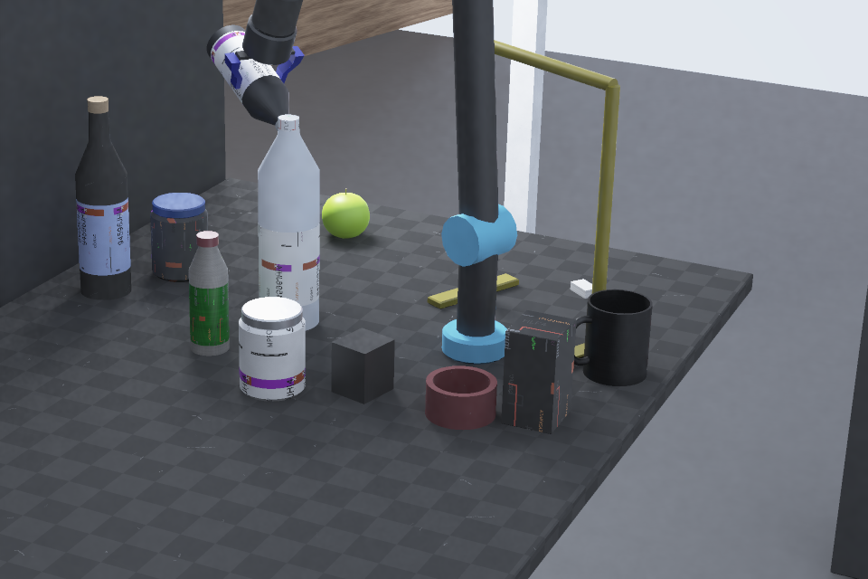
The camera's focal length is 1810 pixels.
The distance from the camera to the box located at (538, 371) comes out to 2.3 metres.
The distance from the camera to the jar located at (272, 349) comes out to 2.4 metres.
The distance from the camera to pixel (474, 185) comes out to 2.5 metres.
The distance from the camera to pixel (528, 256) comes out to 2.9 metres.
